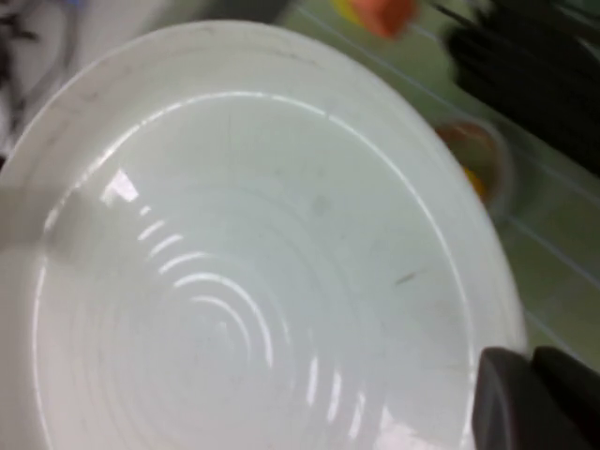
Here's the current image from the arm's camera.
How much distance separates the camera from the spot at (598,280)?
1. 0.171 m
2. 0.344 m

2

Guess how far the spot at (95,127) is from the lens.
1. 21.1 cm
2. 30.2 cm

1

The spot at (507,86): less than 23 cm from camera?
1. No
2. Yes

1

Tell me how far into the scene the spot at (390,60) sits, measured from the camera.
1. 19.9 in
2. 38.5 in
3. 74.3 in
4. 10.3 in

1

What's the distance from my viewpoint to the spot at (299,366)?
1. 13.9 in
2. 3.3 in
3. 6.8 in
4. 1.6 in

3

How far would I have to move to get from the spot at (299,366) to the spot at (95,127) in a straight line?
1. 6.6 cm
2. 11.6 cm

2

